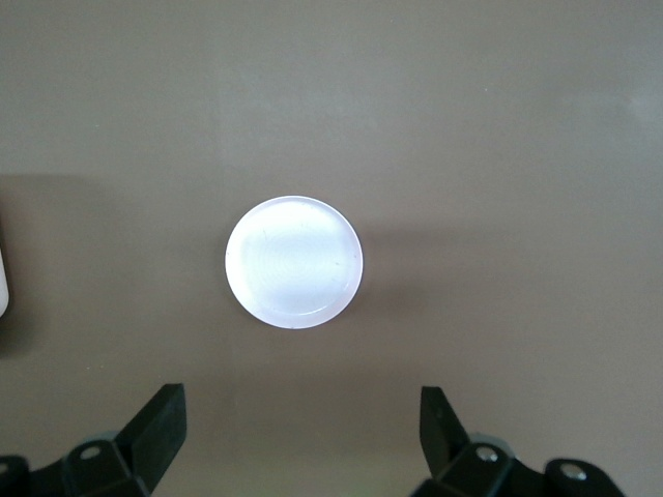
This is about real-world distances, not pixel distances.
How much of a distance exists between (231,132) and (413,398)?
466 mm

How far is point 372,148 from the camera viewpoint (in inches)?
20.97

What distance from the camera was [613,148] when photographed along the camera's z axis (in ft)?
1.778

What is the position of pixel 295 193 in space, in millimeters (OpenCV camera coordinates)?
(-52, -78, 542)

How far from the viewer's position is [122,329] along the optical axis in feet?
1.880

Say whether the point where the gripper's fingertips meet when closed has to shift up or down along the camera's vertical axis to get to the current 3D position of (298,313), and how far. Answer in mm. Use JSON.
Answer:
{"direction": "down", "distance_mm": 30}

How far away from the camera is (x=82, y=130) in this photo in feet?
1.693

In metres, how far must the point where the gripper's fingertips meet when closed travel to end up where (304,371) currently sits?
0.448

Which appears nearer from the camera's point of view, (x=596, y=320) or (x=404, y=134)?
(x=404, y=134)

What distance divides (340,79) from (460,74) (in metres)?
0.156

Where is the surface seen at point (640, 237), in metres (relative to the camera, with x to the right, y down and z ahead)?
(0.439, -0.019, 0.568)

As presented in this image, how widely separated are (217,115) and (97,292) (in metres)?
0.299

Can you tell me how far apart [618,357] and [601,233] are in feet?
0.656

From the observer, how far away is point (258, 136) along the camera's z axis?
525mm

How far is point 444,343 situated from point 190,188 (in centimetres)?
42.3

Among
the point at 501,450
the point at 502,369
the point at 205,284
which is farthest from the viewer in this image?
the point at 502,369

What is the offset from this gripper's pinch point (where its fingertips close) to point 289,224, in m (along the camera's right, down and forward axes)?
(-0.050, -0.096, 0.385)

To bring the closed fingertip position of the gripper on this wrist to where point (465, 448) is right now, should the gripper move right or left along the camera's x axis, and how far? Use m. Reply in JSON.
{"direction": "right", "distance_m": 0.047}

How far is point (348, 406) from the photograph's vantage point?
60.7cm

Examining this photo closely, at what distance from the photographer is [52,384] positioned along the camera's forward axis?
0.586 m

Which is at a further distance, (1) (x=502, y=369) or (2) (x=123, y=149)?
(1) (x=502, y=369)

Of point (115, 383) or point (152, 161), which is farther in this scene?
point (115, 383)

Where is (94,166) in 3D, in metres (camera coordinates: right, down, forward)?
(-0.317, -0.112, 0.526)

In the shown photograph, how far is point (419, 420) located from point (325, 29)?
57.1 cm

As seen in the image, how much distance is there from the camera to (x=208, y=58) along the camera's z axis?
1.653 ft

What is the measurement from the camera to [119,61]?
50.1 cm

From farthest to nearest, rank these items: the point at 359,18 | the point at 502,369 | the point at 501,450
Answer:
the point at 502,369 → the point at 359,18 → the point at 501,450
